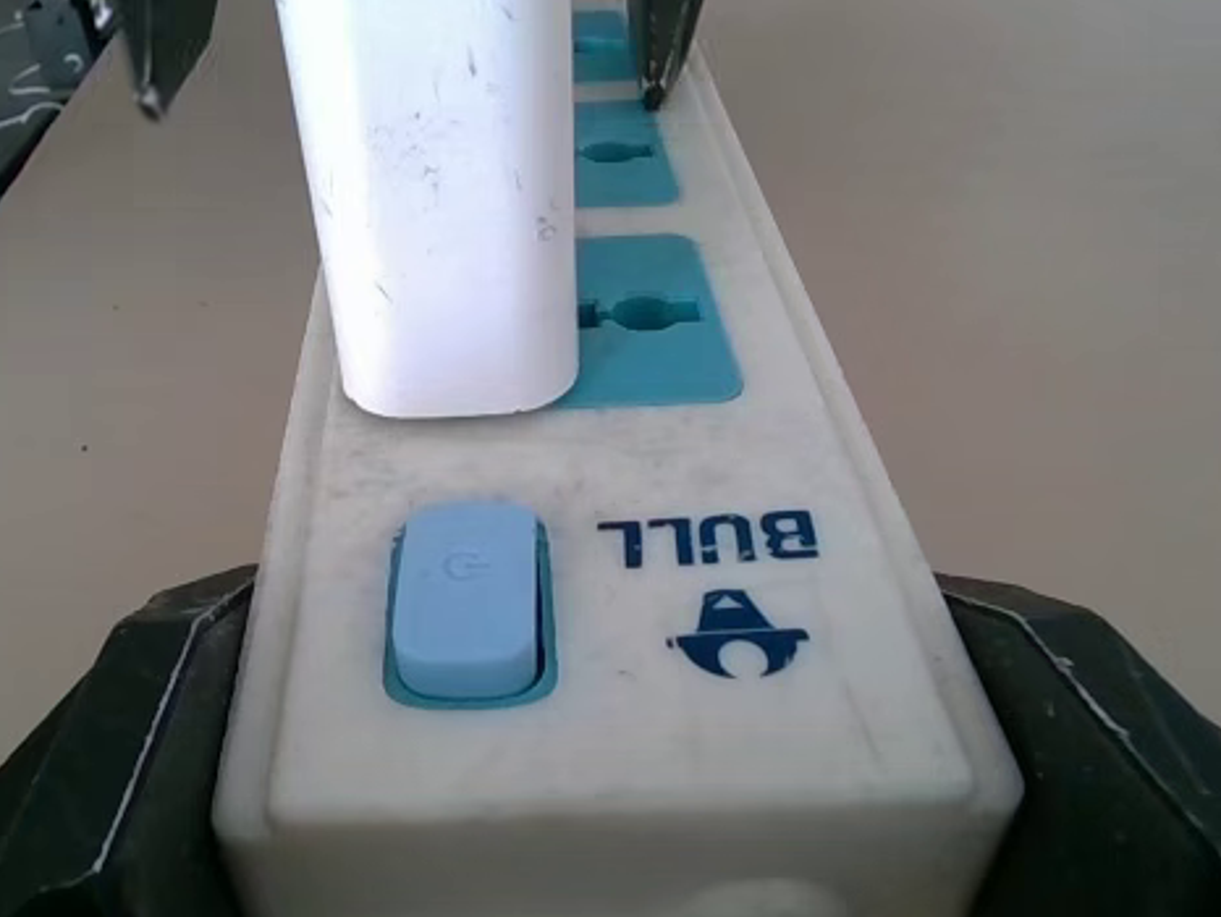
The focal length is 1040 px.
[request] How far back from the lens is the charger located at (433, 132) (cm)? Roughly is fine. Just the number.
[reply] 8
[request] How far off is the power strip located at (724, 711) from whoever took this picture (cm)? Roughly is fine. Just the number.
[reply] 7
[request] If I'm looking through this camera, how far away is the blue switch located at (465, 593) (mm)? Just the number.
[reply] 76
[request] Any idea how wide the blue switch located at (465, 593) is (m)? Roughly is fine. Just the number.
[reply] 0.01
